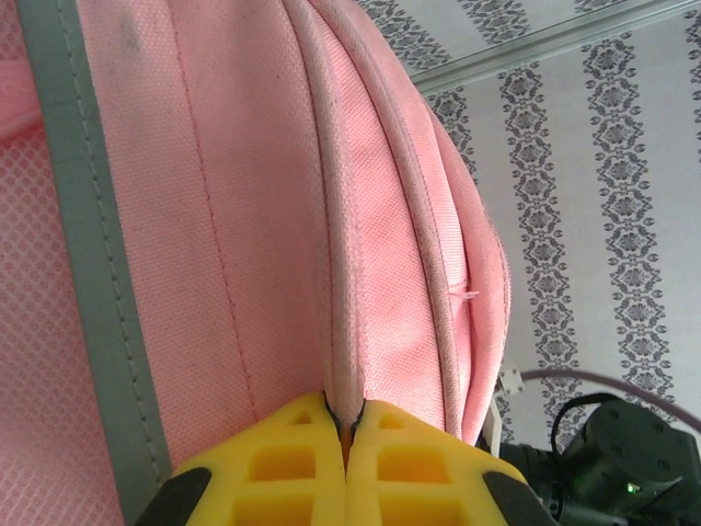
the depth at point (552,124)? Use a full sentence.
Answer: From the lens, point (552,124) is about 74.4cm away.
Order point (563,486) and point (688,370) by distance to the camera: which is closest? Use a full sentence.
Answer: Weighing point (563,486) against point (688,370) for camera distance, the nearer is point (563,486).
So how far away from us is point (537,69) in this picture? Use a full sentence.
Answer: From the lens, point (537,69) is about 74.5cm away.
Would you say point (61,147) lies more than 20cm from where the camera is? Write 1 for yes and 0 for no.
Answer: 0
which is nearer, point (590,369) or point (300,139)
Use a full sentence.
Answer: Point (590,369) and point (300,139) differ in depth, and the closer of them is point (300,139).
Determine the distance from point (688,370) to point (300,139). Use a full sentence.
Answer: The estimated distance from point (300,139) to point (688,370) is 84.3cm.
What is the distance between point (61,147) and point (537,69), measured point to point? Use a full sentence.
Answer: The real-world distance between point (61,147) and point (537,69) is approximately 83.1cm.
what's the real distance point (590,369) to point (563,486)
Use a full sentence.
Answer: The vector from point (590,369) to point (563,486) has a length of 52.1cm.
